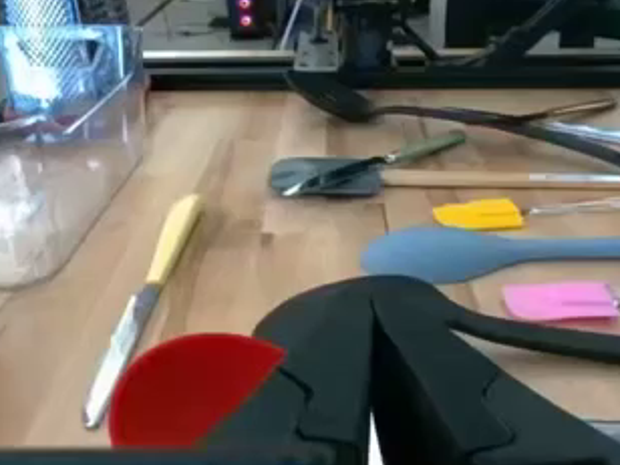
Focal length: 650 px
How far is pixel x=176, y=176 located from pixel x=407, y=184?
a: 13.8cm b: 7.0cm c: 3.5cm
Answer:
a
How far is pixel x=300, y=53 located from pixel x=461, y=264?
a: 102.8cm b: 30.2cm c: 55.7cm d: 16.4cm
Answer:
b
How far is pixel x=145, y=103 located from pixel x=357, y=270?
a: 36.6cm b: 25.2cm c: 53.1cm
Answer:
b
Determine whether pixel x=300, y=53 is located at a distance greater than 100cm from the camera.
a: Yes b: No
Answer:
b
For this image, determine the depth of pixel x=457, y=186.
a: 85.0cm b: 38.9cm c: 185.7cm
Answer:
b
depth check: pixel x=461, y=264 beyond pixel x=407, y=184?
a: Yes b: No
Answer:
b
